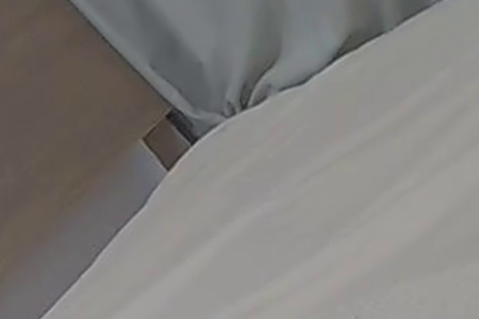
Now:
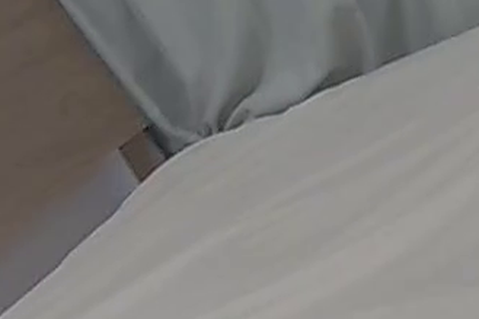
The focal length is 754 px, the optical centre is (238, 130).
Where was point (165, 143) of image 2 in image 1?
[189, 128]
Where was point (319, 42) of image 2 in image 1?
[335, 5]
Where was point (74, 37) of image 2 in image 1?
[85, 30]
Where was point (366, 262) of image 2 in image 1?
[404, 229]
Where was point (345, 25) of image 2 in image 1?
out of view
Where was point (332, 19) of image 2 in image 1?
out of view
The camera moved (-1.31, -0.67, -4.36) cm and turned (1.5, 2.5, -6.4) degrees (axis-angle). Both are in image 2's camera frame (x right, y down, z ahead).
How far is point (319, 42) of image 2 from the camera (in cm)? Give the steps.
In image 1: (335, 5)
Lens distortion: small
With the camera's turn undone = (335, 5) rotated by (-1.5, -2.5, 6.4) degrees = (314, 35)
Shift in y = 35 - 42 = -7 px, too small to triangulate
Estimated depth ~ 123.2 cm
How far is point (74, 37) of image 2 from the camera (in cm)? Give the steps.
In image 1: (85, 30)
Lens distortion: small
With the camera's turn undone = (85, 30) rotated by (-1.5, -2.5, 6.4) degrees = (62, 31)
Shift in x = 62 - 74 = -12 px
Pixels from centre = 62 - 238 = -176 px
Depth = (focal length * move right - pixels from centre * move ahead) / shift = (754 * (-1.31) - (-176) * (-4.36)) / (-12) = (-987.74 - 767.36) / (-12) = -1755.1 / (-12) = 146.3 cm
